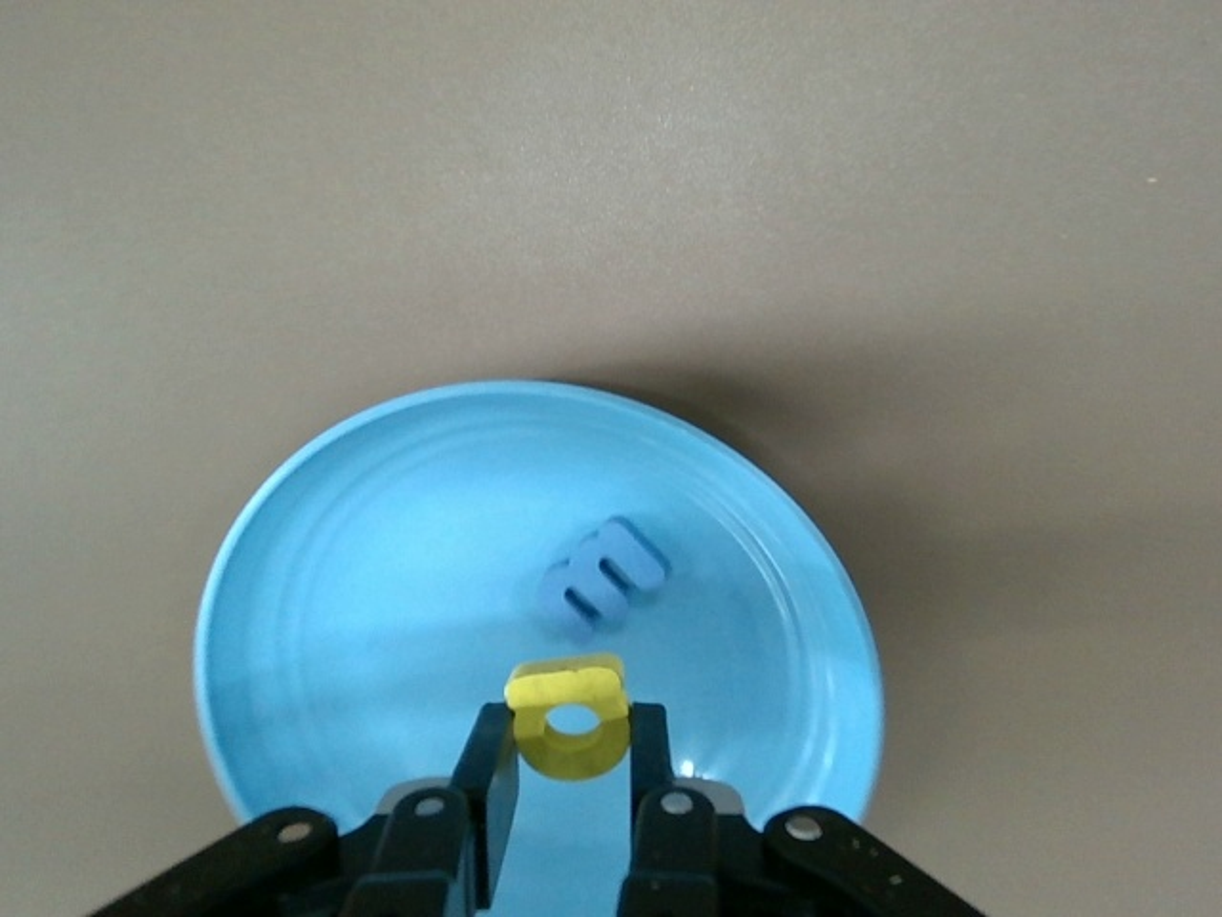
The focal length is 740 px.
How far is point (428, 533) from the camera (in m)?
0.218
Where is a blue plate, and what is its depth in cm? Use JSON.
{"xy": [371, 610], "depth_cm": 22.5}
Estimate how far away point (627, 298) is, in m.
0.204
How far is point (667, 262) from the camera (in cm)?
20.1
